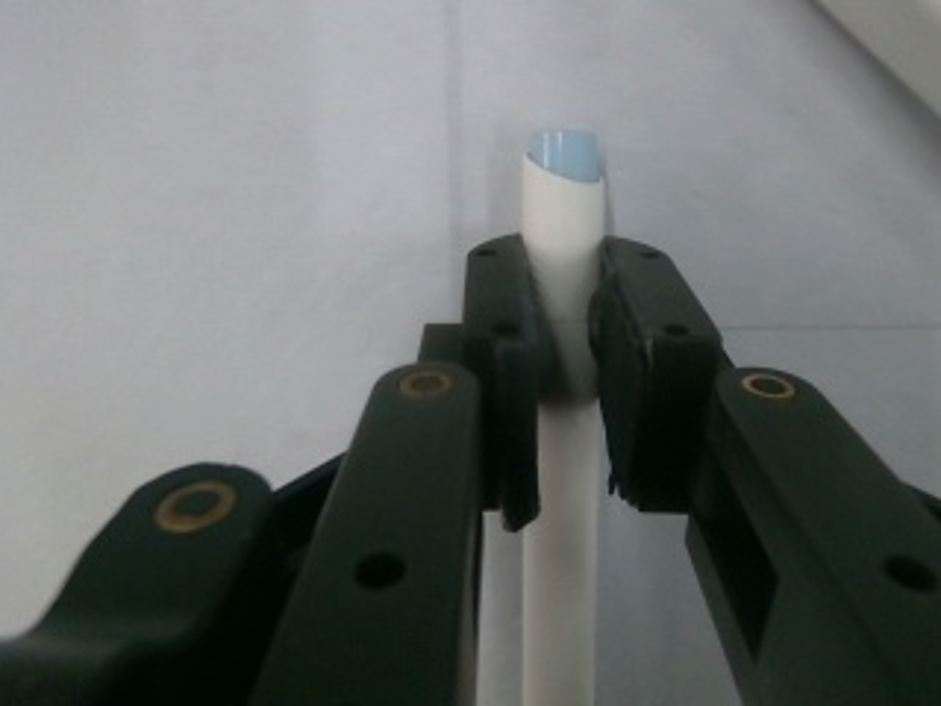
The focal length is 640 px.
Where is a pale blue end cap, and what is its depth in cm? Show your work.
Location: (563, 151)
Edges: (527, 155), (598, 155)
Span in pixels = 598 - 527 = 71 px
Real span: about 1.1 cm
Distance from the camera = focal length * real span / span in pixels = 640 * 1.1 / 71 = 9.9 cm
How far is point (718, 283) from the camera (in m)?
0.108
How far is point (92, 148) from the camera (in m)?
0.109
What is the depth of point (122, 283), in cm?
11.3
